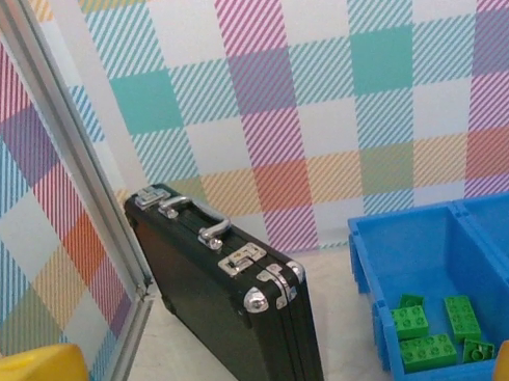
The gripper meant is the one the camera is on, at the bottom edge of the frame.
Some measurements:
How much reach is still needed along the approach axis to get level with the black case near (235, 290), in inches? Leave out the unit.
8.7
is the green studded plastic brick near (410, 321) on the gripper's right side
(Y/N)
Y
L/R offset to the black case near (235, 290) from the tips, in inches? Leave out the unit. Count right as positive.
-1.8
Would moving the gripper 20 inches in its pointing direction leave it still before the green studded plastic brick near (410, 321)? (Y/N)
N
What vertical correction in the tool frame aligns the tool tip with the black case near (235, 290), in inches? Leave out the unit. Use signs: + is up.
-5.7
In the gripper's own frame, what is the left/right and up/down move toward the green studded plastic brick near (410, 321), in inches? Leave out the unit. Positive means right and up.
6.0, -10.5
